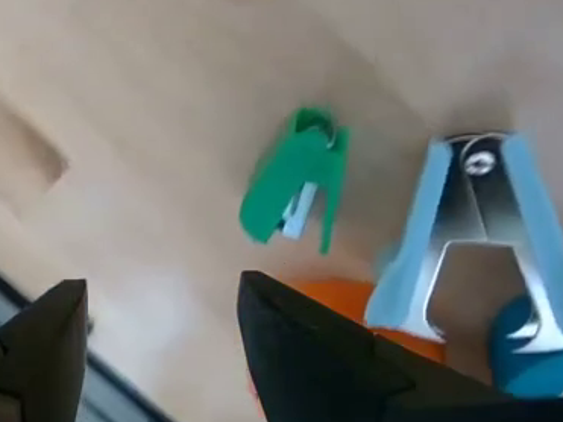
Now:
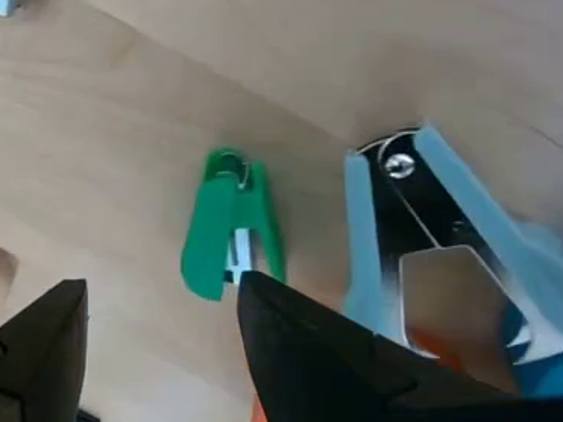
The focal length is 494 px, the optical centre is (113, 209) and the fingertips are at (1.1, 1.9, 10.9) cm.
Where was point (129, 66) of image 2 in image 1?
[257, 3]
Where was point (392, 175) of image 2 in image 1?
[469, 169]
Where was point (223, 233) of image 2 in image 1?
[294, 185]
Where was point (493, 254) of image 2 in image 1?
[534, 257]
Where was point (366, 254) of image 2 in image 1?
[419, 232]
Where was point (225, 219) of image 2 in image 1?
[300, 173]
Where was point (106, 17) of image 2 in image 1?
out of view
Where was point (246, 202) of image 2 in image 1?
[326, 161]
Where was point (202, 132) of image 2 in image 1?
[299, 86]
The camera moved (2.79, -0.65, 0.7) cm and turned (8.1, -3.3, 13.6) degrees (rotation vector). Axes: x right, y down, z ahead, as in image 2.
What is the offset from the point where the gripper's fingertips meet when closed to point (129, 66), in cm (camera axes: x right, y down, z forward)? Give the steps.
Same point in image 1: (257, 3)
Lens distortion: small
Corrected for the turn = (257, 3) rotated by (-8.1, 3.3, -13.6) degrees = (237, 48)
Disparity in x = 237 − 129 = 108 px
Pixels from centre = 237 − 113 = 124 px
Depth = (focal length × move right − pixels from centre × move ahead) ÷ disparity = (494 × 2.79 − 124 × 0.7) ÷ 108 = (1378.26 − 86.8) ÷ 108 = 1291.46 ÷ 108 = 12.0 cm
Right of the camera = (x − centre x) × depth ÷ focal length = (129 − 113) × 12.0 ÷ 494 = 0.4 cm
Down from the camera = (y − centre y) × depth ÷ focal length = (66 − 209) × 12.0 ÷ 494 = -3.5 cm
From the fingertips = (right, down, depth) − fingertips = (0.4, -3.5, 12.0) − (1.1, 1.9, 10.9) = (-0.7, -5.4, 1.1) cm
Would closing now pinch that exact spot? no
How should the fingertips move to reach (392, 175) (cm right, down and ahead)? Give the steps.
Same point in image 1: (469, 169)
Lens distortion: small
Corrected for the turn = (469, 169) rotated by (-8.1, 3.3, -13.6) degrees = (497, 150)
Disparity in x = 497 − 392 = 105 px
Pixels from centre = 497 − 113 = 384 px
Depth = (focal length × move right − pixels from centre × move ahead) ÷ disparity = (494 × 2.79 − 384 × 0.7) ÷ 105 = (1378.26 − 268.8) ÷ 105 = 1109.46 ÷ 105 = 10.6 cm
Right of the camera = (x − centre x) × depth ÷ focal length = (392 − 113) × 10.6 ÷ 494 = 6.0 cm
Down from the camera = (y − centre y) × depth ÷ focal length = (175 − 209) × 10.6 ÷ 494 = -0.7 cm
From the fingertips = (right, down, depth) − fingertips = (6.0, -0.7, 10.6) − (1.1, 1.9, 10.9) = (4.9, -2.6, -0.3) cm
Would closing now pinch that exact spot? no
